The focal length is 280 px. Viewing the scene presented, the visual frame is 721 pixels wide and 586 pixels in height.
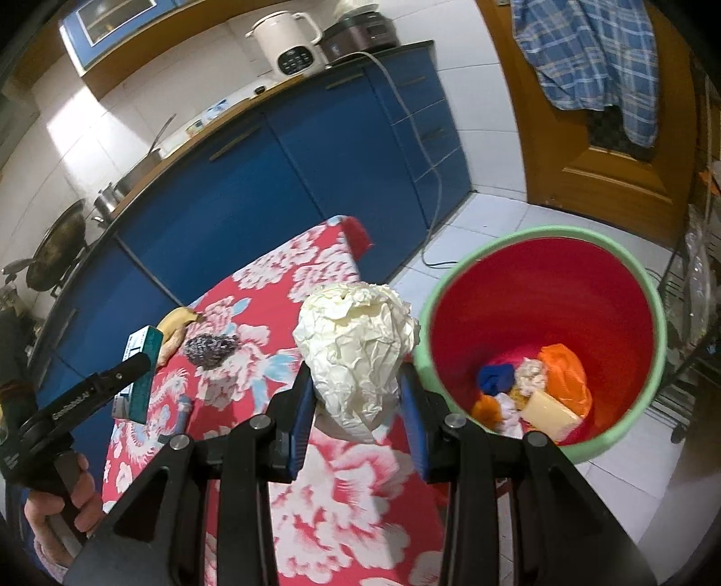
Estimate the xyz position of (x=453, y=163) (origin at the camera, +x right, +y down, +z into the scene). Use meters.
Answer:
(0.419, -0.596, 1.067)

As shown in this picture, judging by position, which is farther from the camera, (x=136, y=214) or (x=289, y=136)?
(x=289, y=136)

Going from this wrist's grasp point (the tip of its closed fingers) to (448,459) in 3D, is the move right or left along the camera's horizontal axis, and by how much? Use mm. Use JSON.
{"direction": "right", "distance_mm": 23}

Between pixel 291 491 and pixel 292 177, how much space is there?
0.711 metres

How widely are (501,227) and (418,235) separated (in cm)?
36.1

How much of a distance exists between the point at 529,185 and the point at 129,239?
1.402 m

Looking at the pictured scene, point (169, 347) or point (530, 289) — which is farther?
point (169, 347)

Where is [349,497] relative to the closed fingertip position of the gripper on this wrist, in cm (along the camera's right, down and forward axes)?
(-0.7, 10.2, 2.8)

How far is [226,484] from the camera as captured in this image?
0.158 ft

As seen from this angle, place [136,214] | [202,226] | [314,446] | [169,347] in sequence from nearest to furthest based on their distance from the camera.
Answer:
[314,446] < [169,347] < [136,214] < [202,226]

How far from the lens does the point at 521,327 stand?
1.164 ft

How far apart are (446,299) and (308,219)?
58.9 centimetres

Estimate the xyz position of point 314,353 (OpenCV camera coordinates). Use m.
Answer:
(-0.017, 0.021, 0.102)

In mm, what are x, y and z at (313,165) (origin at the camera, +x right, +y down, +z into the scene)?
(-126, -375, 708)

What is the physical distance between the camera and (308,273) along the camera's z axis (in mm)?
357

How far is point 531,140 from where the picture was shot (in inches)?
30.71

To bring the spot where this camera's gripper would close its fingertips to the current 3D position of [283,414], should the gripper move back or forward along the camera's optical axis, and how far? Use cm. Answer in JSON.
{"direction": "back", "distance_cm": 4.9}

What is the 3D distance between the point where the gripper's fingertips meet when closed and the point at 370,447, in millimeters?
86

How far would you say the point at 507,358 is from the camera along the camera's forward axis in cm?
39.4

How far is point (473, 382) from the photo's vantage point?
1.237ft

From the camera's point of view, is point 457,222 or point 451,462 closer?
point 451,462

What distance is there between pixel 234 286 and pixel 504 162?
116.6 centimetres

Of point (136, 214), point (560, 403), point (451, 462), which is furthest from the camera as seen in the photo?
point (136, 214)

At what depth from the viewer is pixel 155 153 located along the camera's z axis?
608 mm

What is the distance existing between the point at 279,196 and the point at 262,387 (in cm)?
57.2

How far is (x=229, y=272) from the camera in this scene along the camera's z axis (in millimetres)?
675

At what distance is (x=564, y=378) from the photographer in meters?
0.308
